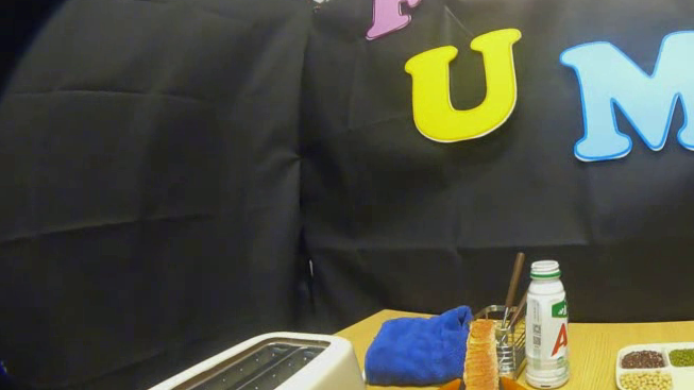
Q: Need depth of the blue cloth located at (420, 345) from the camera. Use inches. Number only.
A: 18.5
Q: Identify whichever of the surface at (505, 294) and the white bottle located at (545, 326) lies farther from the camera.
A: surface at (505, 294)
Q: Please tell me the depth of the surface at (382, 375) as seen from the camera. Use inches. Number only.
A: 18.0
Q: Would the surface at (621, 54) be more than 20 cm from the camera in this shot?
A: yep
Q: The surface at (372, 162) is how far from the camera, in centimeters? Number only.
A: 91.2
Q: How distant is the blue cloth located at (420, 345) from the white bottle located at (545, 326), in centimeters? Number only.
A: 20.1
